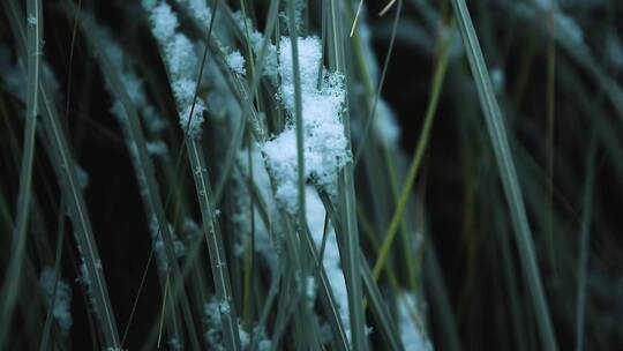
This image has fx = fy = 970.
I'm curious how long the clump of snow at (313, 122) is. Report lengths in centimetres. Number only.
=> 6.4
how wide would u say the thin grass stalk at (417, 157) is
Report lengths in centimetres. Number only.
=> 0.3
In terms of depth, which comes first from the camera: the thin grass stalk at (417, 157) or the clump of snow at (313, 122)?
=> clump of snow
